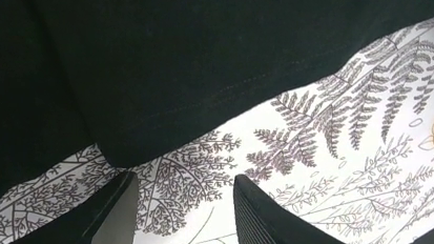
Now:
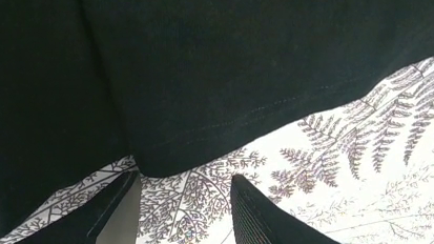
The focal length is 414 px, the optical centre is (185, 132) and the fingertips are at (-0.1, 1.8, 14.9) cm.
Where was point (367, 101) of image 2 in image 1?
[341, 76]
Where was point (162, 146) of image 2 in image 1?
[128, 133]
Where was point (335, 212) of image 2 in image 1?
[315, 193]
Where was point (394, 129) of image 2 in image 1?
[371, 105]
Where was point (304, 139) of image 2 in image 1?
[278, 118]
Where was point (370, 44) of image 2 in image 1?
[340, 15]
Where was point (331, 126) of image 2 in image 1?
[306, 104]
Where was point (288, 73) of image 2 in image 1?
[256, 48]
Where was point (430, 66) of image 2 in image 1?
[404, 38]
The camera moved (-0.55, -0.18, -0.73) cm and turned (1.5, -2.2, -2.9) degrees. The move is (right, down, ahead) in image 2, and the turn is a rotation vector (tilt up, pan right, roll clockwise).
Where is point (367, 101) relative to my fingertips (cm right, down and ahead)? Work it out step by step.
Match in image 1: (341, 76)
Lens distortion: small
Corrected for the turn = (341, 76) rotated by (-1.5, 2.2, 2.9) degrees = (361, 95)
Shift in x = 361 - 367 = -6 px, too small to triangulate
Depth ≈ 17.3 cm
Right of the camera = (x - centre x) * depth / focal length = (367 - 185) * 17.3 / 414 = 7.6 cm
Down from the camera = (y - centre y) * depth / focal length = (101 - 132) * 17.3 / 414 = -1.3 cm
Offset = (right, down, depth) - fingertips = (7.6, -1.3, 17.3) - (-0.1, 1.8, 14.9) = (7.7, -3.1, 2.4) cm
If I closed now, would that point be between the fingertips? no
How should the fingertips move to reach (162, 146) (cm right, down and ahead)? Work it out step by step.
Match in image 1: (128, 133)
Lens distortion: small
Corrected for the turn = (128, 133) rotated by (-1.5, 2.2, 2.9) degrees = (144, 141)
Shift in x = 144 - 162 = -18 px
Pixels from centre = 144 - 185 = -41 px
Depth = (focal length * move right - pixels from centre * move ahead) / shift = (414 * (-0.55) - (-41) * (-0.73)) / (-18) = (-227.7 - 29.93) / (-18) = -257.63 / (-18) = 14.3 cm
Right of the camera = (x - centre x) * depth / focal length = (162 - 185) * 14.3 / 414 = -0.8 cm
Down from the camera = (y - centre y) * depth / focal length = (146 - 132) * 14.3 / 414 = 0.5 cm
Offset = (right, down, depth) - fingertips = (-0.8, 0.5, 14.3) - (-0.1, 1.8, 14.9) = (-0.7, -1.3, -0.6) cm
If I closed now, would that point be between the fingertips? maybe
